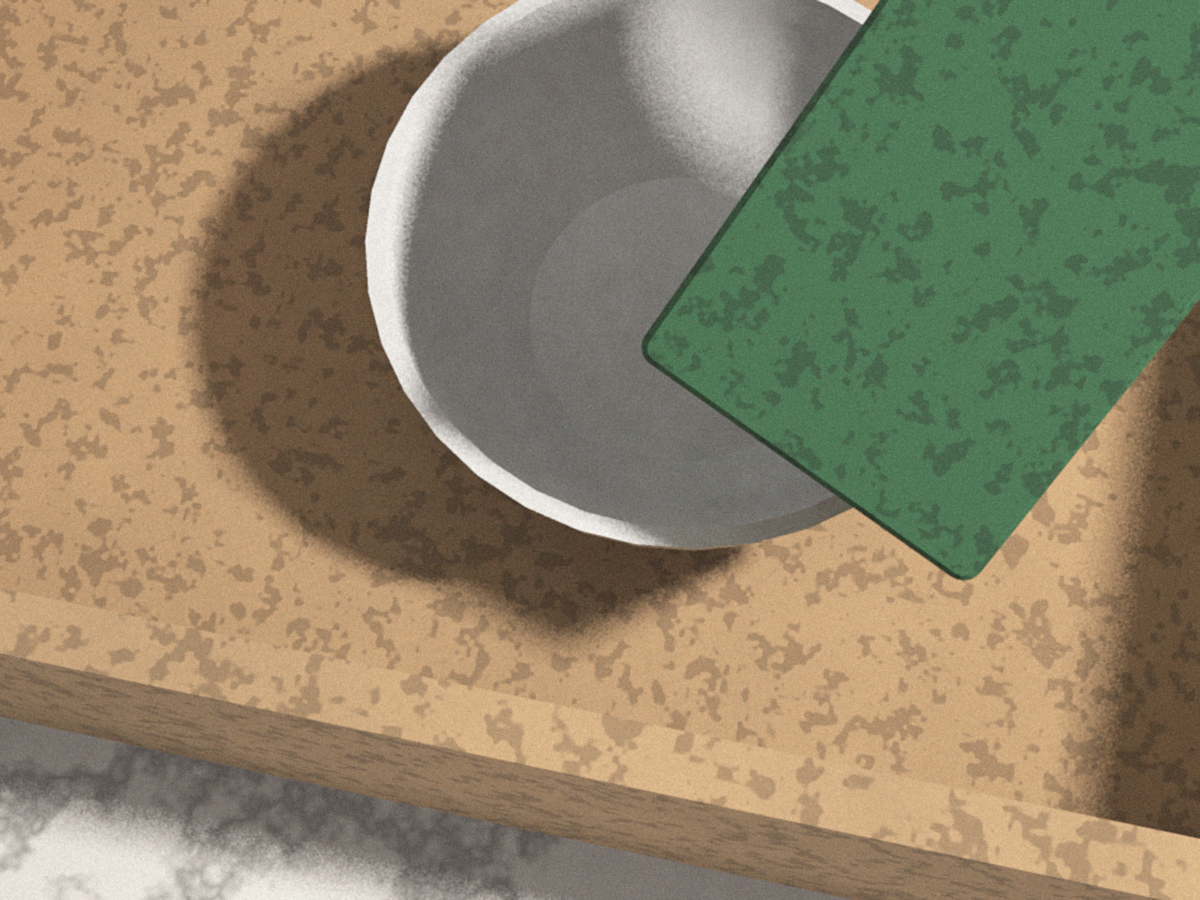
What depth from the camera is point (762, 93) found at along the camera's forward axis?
1.072ft

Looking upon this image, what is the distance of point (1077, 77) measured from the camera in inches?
9.21

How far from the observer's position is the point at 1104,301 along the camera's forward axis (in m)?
0.240

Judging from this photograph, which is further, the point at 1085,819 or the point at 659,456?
the point at 659,456

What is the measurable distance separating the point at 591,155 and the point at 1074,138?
0.377ft

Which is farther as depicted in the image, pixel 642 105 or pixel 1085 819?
pixel 642 105

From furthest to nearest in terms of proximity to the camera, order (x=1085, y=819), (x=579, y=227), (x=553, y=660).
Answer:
(x=579, y=227) > (x=553, y=660) > (x=1085, y=819)

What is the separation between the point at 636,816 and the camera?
259 mm

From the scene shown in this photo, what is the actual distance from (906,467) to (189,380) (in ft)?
0.459

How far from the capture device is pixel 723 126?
33.1 cm

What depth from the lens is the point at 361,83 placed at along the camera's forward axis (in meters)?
0.347

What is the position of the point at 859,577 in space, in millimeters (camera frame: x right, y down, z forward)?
(44, 22, 315)

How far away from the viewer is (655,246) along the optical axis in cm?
33.1

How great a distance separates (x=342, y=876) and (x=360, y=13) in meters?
0.160

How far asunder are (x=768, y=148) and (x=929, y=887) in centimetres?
13.5

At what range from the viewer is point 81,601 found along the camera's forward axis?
31.6 centimetres

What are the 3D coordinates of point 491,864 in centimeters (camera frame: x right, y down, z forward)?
(-1.8, 6.8, 30.4)

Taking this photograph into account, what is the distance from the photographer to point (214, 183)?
341 millimetres

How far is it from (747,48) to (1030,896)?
152 millimetres

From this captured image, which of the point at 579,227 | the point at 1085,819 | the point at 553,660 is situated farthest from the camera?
the point at 579,227

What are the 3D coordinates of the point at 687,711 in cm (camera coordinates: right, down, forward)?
(1.5, 4.4, 30.9)

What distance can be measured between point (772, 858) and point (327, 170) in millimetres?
151

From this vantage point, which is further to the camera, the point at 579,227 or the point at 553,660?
the point at 579,227
